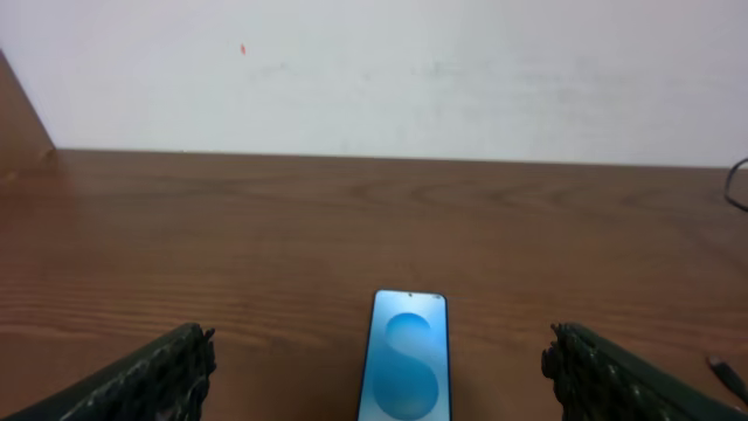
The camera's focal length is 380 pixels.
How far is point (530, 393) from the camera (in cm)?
32.0
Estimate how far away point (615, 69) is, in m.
0.54
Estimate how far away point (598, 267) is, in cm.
44.1
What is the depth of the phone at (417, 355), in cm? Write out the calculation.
Real size ≈ 7.2 cm
Endpoints: (366, 355), (448, 355)
Size in pixels = 448 - 366 = 82 px
Distance = focal length · real size / size in pixels = 380 · 7.2 / 82 = 33.4 cm
